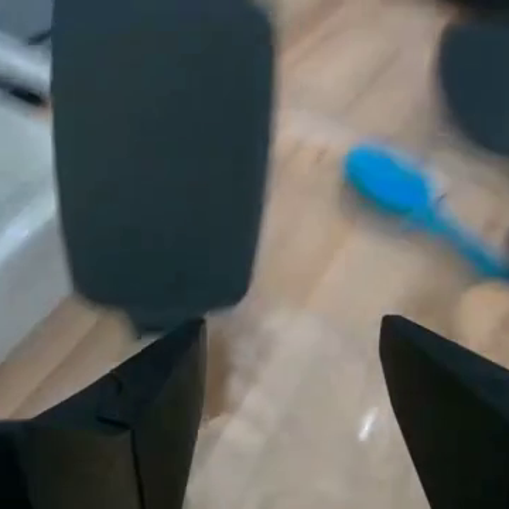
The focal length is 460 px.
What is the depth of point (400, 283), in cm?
25.1
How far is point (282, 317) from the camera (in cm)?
22.9
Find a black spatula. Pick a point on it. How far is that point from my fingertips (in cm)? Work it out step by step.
Where the fingertips would meet: pixel (300, 339), depth ≈ 11.0 cm
Black spatula: pixel (161, 156), depth ≈ 15.4 cm
Ahead = object depth - fingertip depth = 15.4 - 11.0 = 4.4 cm
Right of the fingertips ≈ -4.2 cm
Down from the fingertips ≈ -5.3 cm
Straight-line distance = sqrt(ahead^2 + right^2 + down^2) = sqrt(4.4^2 + (-4.2)^2 + (-5.3)^2) = 8.1 cm
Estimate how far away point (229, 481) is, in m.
0.179
